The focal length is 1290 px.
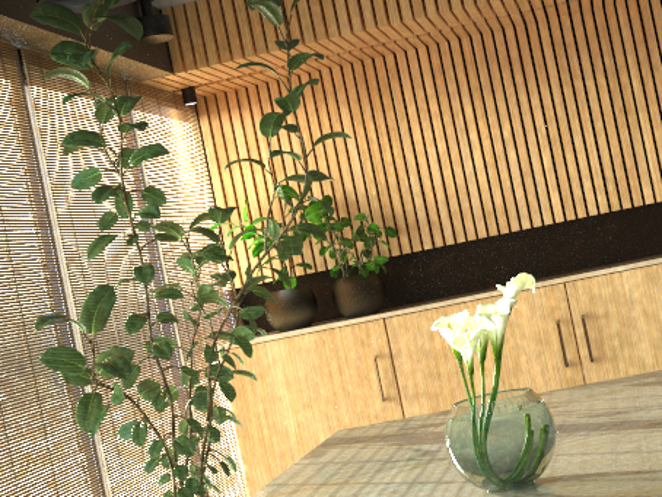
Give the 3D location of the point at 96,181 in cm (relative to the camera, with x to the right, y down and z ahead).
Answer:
(-122, -35, 693)

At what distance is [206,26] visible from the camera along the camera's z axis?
27.5ft

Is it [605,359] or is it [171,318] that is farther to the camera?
[605,359]

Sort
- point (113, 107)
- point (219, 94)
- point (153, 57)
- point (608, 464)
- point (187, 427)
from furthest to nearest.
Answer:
point (219, 94) → point (153, 57) → point (187, 427) → point (113, 107) → point (608, 464)

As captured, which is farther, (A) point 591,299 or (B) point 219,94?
(B) point 219,94

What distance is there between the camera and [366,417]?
875 cm

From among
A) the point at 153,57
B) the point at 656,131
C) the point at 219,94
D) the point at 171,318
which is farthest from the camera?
the point at 219,94

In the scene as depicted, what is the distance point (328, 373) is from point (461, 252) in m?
1.40

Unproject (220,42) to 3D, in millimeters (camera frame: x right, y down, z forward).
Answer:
(-699, -1317, 8368)

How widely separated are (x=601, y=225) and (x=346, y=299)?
193 centimetres

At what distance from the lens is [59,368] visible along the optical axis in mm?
6259

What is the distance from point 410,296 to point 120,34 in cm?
304

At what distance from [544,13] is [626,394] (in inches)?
186

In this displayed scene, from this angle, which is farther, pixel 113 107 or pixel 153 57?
pixel 153 57

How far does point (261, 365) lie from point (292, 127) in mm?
2538

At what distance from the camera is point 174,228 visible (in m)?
7.88

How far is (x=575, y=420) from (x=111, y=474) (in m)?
3.29

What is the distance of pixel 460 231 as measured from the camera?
9.20 m

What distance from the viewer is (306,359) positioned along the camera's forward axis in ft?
29.0

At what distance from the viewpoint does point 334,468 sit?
440 centimetres

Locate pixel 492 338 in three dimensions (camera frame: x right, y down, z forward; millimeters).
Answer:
(419, 235, 3341)

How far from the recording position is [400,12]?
8.23 meters

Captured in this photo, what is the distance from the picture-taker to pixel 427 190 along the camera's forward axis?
9245mm
